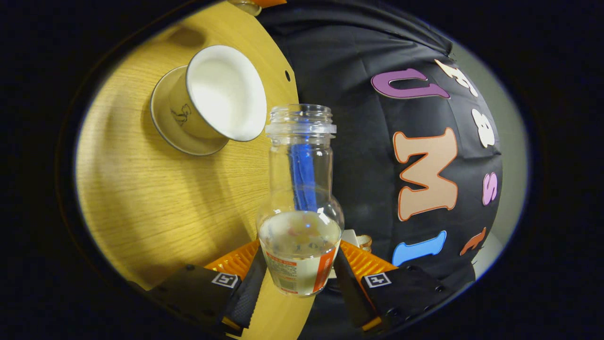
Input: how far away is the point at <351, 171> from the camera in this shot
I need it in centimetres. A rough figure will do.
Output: around 52cm
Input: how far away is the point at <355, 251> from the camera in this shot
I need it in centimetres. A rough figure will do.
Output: around 10cm
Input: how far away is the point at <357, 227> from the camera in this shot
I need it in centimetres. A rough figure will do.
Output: around 52cm
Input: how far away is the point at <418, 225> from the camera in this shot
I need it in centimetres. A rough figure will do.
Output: around 43cm
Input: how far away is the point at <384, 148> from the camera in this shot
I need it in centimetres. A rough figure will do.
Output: around 47cm
